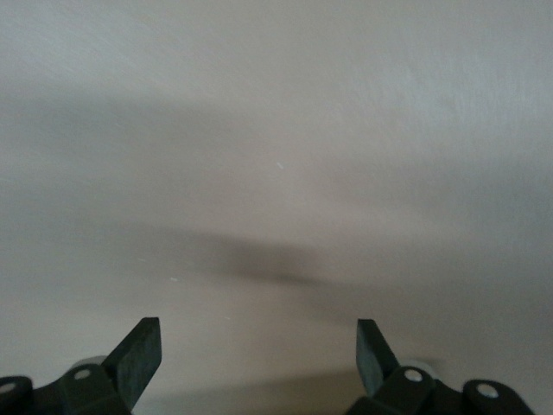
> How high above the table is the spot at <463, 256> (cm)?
0.0 cm
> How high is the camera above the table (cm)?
21.1 cm
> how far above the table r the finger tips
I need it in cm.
7.1 cm
